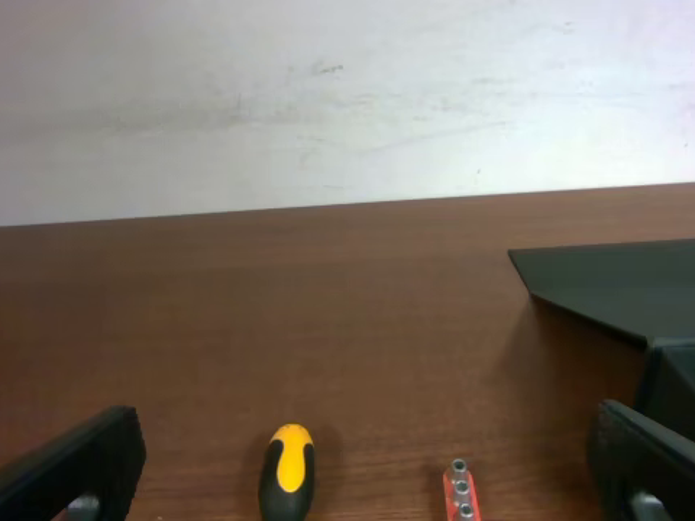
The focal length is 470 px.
How much distance separates the camera from the spot at pixel x=594, y=365? Roughly is fine. Tell me briefly. Answer: Roughly 0.34 m from the viewpoint.
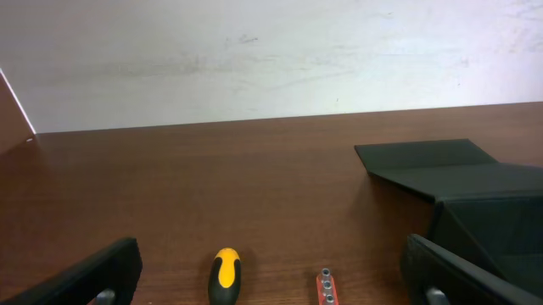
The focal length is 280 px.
How much distance separates the camera from the spot at pixel x=196, y=272? Roughly is fine. Tell me briefly. Answer: Roughly 0.29 m from the viewpoint.
